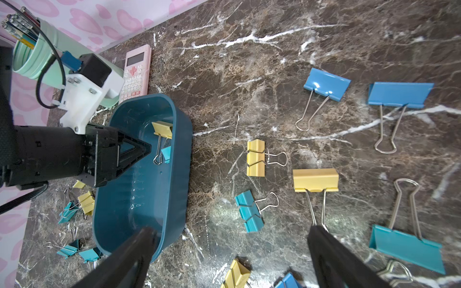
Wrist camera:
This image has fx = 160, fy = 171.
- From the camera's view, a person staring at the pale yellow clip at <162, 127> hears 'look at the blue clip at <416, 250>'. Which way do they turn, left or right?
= right
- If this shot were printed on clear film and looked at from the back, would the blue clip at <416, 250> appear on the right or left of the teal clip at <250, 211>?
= left
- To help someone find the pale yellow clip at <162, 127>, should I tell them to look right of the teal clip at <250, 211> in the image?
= no
